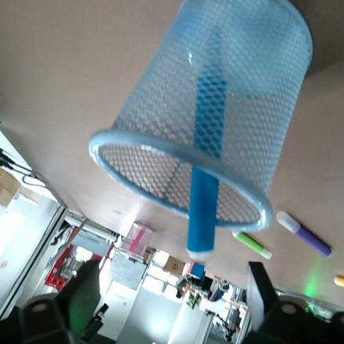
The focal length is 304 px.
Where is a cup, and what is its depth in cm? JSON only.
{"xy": [242, 76], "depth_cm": 11.9}
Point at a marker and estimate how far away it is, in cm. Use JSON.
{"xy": [203, 206], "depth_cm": 13.8}
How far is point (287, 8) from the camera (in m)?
0.14
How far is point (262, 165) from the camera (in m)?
0.12
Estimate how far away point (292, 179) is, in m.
0.30
